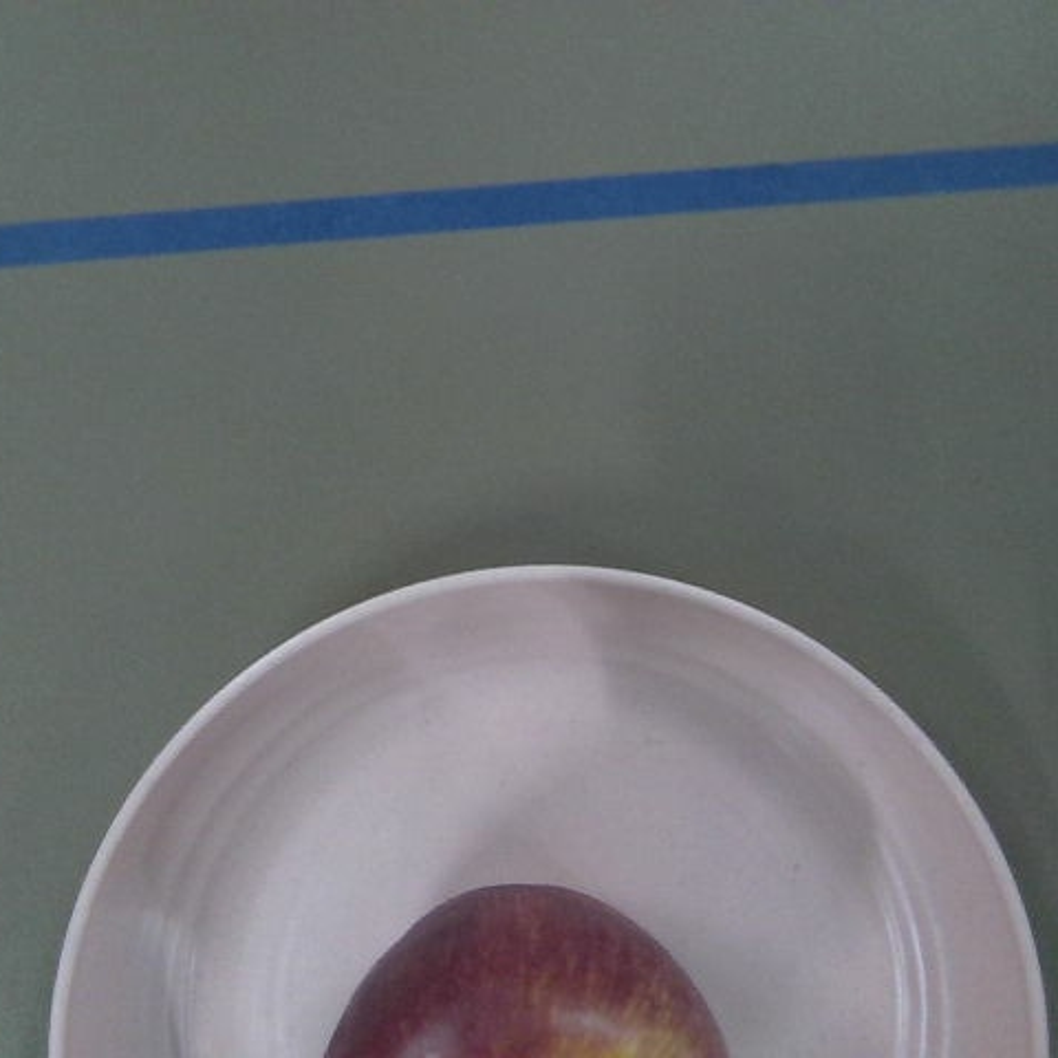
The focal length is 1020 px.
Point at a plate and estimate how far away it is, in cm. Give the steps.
Pixel: (620, 737)
Edges: (120, 812), (979, 812)
Size in pixels = 979 - 120 = 859 px
Physical size: about 17.7 cm
Depth = focal length * physical size / size in pixels = 1020 * 17.7 / 859 = 21.0 cm
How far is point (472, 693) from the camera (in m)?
0.227
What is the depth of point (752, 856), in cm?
22.9
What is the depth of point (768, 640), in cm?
21.5
